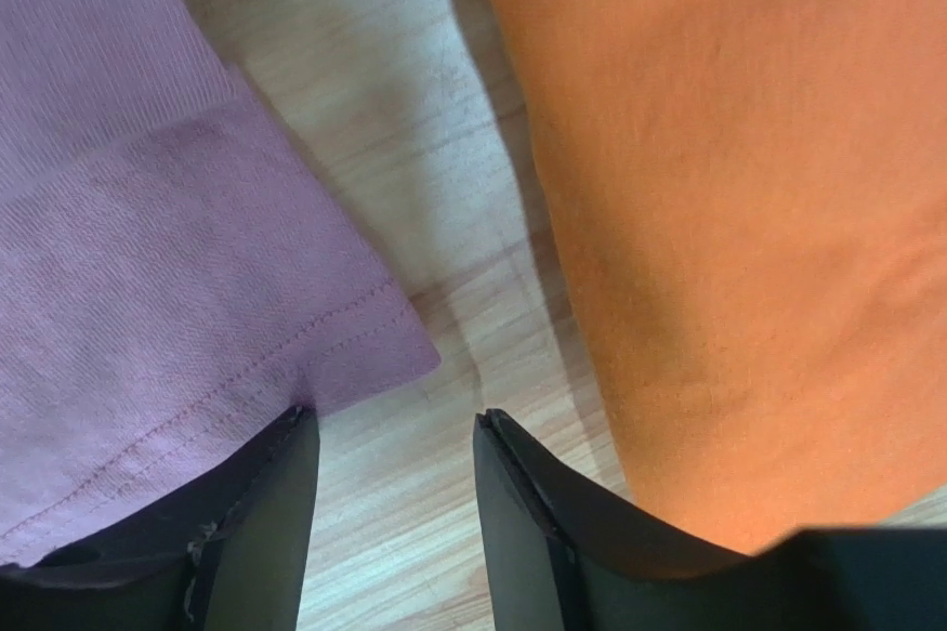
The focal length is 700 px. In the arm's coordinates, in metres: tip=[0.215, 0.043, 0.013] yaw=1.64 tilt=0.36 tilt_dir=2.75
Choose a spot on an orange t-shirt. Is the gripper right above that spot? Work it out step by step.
Orange t-shirt: at (812, 114)
Going straight down, the gripper lands at: (384, 409)
Gap right in the picture ≈ 0.055 m
Gap up in the picture ≈ 0.068 m
Picture right, in the arm's axes = (cos(yaw), sin(yaw)) = (cos(1.64), sin(1.64)) = (-0.069, 0.998)
Picture up, in the arm's axes = (-sin(yaw), cos(yaw)) = (-0.998, -0.069)
Move = gap right × picture right + gap up × picture up = 0.055 × (-0.069, 0.998) + 0.068 × (-0.998, -0.069) = (-0.072, 0.050) m
Target = tip + move = (0.215, 0.043) + (-0.072, 0.050) = (0.143, 0.093) m
Distance to move = √((-0.072)² + 0.050²) = 0.088 m
Lined up (within 0.02 m)? 0.088 ≥ 0.02, so no
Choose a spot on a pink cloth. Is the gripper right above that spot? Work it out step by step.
Pink cloth: at (47, 276)
Going straight down, the gripper lands at: (384, 409)
Gap right in the picture ≈ -0.055 m
Gap up in the picture ≈ 0.044 m
Picture right, in the arm's axes = (cos(yaw), sin(yaw)) = (cos(1.64), sin(1.64)) = (-0.069, 0.998)
Picture up, in the arm's axes = (-sin(yaw), cos(yaw)) = (-0.998, -0.069)
Move = gap right × picture right + gap up × picture up = -0.055 × (-0.069, 0.998) + 0.044 × (-0.998, -0.069) = (-0.040, -0.058) m
Target = tip + move = (0.215, 0.043) + (-0.040, -0.058) = (0.175, -0.015) m
Distance to move = √((-0.040)² + (-0.058)²) = 0.070 m
Lined up (within 0.02 m)? 0.070 ≥ 0.02, so no
